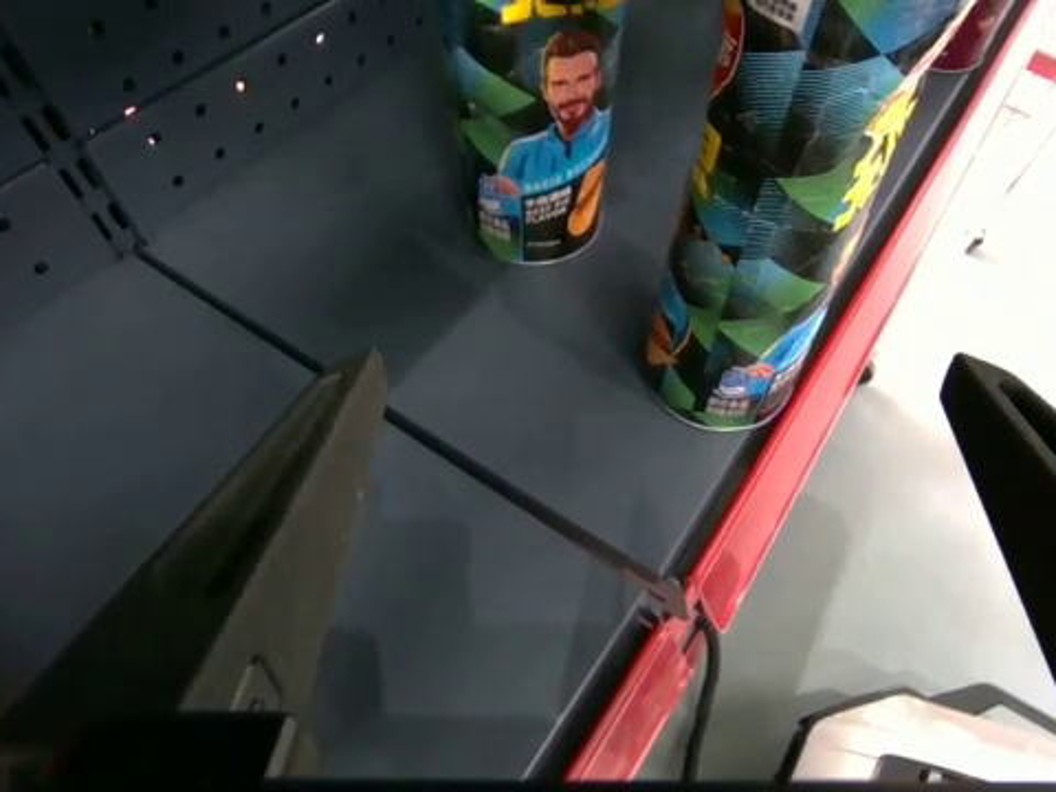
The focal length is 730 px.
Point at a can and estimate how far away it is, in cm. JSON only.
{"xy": [535, 47], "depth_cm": 26.5}
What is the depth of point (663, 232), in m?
0.368
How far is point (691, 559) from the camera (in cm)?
28.9
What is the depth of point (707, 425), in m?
0.311
